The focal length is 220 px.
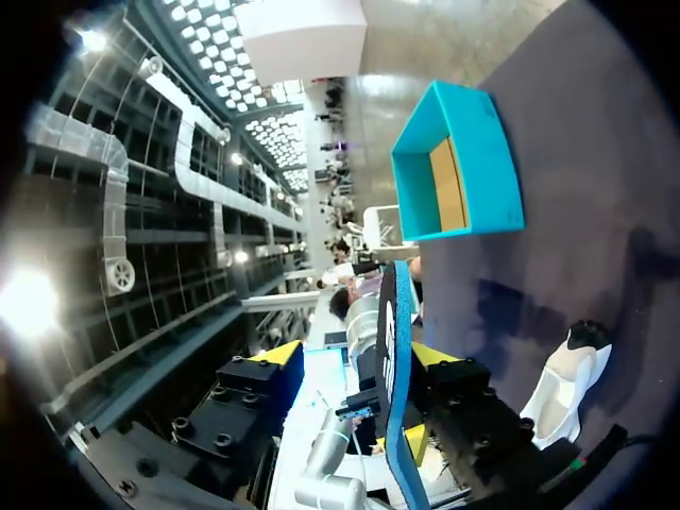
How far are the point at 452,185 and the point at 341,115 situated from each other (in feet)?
26.009

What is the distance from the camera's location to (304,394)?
2.074 m

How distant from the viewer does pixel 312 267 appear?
8035mm

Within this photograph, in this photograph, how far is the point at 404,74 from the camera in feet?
7.035

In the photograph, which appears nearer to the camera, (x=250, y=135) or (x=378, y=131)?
(x=378, y=131)

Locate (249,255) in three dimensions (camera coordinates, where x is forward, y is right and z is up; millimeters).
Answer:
(7452, -3819, 204)

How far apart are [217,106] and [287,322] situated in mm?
8041

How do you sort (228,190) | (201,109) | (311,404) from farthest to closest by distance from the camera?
1. (228,190)
2. (201,109)
3. (311,404)

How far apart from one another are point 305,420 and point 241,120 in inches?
345.05

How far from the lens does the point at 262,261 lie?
803.8cm

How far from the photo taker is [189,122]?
3.766m

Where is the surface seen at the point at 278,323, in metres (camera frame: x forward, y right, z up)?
(7.642, -2.783, -2.279)

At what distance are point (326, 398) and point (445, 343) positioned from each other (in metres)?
1.904

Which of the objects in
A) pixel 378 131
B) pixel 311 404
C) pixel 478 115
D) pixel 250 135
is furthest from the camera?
pixel 250 135

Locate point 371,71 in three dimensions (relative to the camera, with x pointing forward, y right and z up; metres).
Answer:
(3.391, 0.337, 3.920)

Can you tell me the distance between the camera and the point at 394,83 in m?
2.542

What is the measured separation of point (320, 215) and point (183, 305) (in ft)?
17.801

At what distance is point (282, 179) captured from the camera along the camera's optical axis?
789.4cm

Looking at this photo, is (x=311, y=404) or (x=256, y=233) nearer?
(x=311, y=404)

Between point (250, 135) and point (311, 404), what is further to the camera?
point (250, 135)

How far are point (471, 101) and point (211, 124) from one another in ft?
24.547

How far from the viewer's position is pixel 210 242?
5.712 meters

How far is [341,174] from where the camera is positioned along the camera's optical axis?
7578 millimetres
